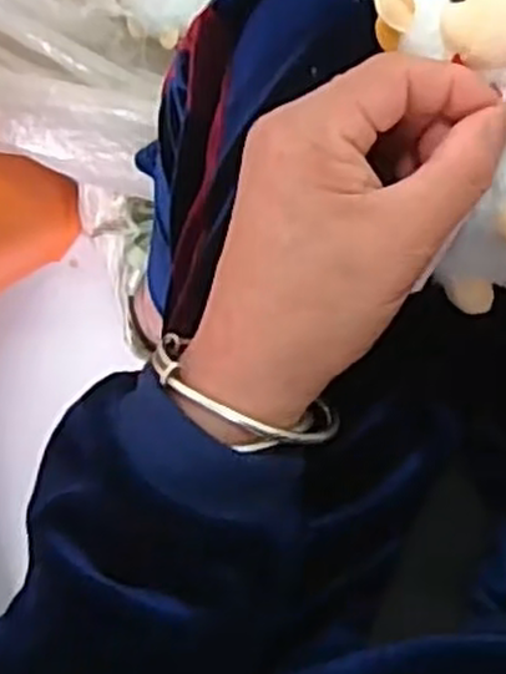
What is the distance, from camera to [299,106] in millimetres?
282

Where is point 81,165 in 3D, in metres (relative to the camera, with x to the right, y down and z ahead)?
(-0.120, -0.125, 0.653)

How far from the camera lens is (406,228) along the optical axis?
28.1 centimetres

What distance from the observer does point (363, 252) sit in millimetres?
279

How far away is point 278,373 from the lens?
28.8 centimetres

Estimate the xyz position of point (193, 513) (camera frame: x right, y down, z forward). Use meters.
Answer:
(-0.017, 0.054, 0.296)

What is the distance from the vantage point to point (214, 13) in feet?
1.18

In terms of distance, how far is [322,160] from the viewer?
0.27 metres

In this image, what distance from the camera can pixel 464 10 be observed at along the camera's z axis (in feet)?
0.96

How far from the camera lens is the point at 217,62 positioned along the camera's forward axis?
0.37 m

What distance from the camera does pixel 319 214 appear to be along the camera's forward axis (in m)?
0.28
